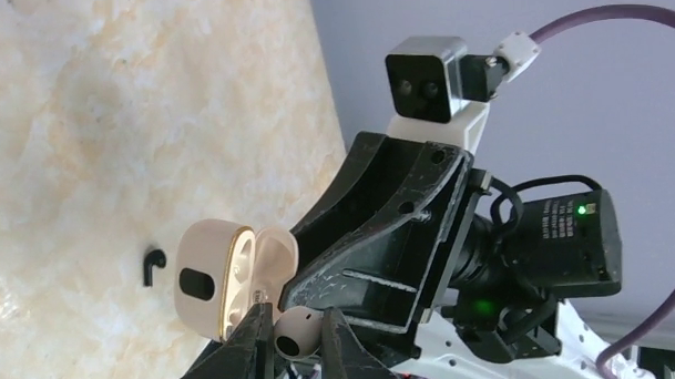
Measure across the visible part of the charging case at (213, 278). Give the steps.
Actual size ≈ 4.7 cm
Endpoints: (176, 274), (281, 288)
Size in pixels = √((281 − 176)² + (288 − 274)²) = 106 px
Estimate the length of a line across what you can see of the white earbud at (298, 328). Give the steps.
Actual size ≈ 1.6 cm
Endpoints: (298, 306), (298, 359)
Size in pixels = 359 − 306 = 53 px
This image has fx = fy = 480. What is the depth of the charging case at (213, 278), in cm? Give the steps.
Distance from the camera = focal length × actual size / size in pixels = 480 × 4.7 / 106 = 21.3 cm
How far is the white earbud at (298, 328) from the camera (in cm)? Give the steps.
Distance from the camera = focal length × actual size / size in pixels = 480 × 1.6 / 53 = 14.5 cm
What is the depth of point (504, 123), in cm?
63.2
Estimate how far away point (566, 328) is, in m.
0.388
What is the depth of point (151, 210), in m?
0.385
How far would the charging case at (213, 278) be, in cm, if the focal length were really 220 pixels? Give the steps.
Distance from the camera = focal length × actual size / size in pixels = 220 × 4.7 / 106 = 9.8 cm
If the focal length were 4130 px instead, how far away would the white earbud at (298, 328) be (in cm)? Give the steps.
Distance from the camera = focal length × actual size / size in pixels = 4130 × 1.6 / 53 = 124.7 cm
